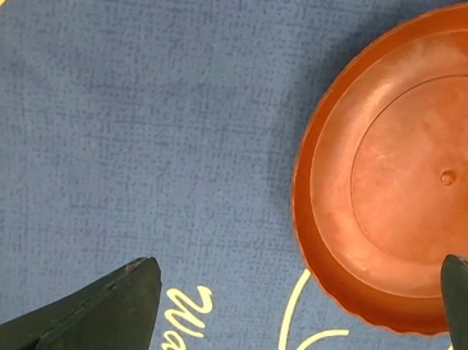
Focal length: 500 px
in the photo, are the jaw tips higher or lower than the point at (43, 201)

The jaw tips are lower in the photo.

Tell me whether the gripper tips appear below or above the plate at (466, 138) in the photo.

The gripper tips appear below the plate at (466, 138) in the photo.

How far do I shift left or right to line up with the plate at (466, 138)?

Taken left-right from the claw, the plate at (466, 138) is located 8.6 cm to the right.

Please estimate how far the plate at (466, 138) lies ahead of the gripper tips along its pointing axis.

The fingertips would draw even with the plate at (466, 138) after a forward move of 11.2 cm.

